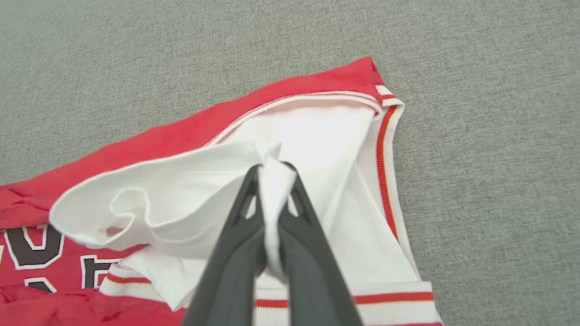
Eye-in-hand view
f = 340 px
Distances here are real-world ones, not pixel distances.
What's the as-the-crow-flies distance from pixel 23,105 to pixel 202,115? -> Estimated: 185mm.
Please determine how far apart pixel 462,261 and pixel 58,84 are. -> I get 310mm.
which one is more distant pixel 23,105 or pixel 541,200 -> I think pixel 23,105.
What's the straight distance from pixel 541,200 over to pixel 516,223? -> Roughly 16mm in a straight line.
